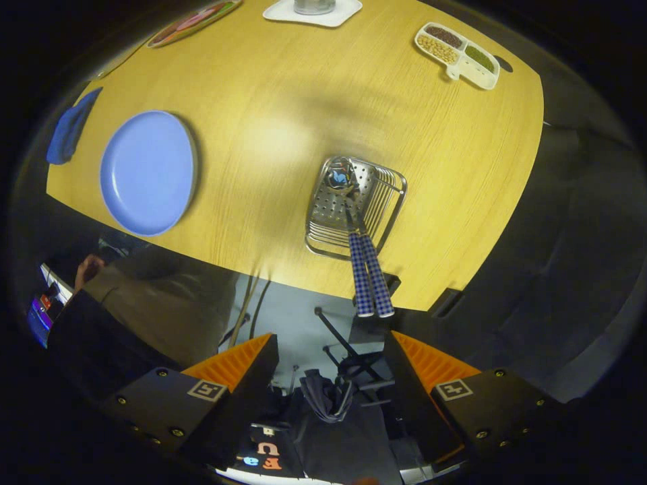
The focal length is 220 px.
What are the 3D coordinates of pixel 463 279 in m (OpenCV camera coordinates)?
(0.252, 0.077, 0.329)

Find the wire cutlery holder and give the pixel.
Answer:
(359, 205)

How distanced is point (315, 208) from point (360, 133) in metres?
0.115

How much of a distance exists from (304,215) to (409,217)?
5.33 inches

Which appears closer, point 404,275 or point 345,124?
point 345,124

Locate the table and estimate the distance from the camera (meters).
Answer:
(276, 102), 0.193 meters

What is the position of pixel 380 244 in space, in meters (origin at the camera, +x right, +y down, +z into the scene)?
(0.074, 0.002, 0.276)

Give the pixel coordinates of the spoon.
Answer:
[379, 279]

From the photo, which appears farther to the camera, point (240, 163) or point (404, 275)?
point (404, 275)

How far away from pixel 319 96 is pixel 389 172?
13.4 centimetres

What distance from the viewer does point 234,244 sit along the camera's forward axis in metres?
0.272

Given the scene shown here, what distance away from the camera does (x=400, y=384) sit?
3.42 inches

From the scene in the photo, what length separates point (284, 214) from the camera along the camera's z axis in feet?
0.849

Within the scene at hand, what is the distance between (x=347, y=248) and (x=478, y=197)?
0.218 metres

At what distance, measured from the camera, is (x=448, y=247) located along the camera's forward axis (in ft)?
0.963

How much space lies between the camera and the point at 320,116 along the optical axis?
0.204 metres

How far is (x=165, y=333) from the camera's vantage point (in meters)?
0.248

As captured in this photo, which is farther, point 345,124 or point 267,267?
point 267,267

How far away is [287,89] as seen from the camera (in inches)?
7.31

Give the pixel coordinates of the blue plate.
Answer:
(147, 172)

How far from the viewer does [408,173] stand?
0.240 metres
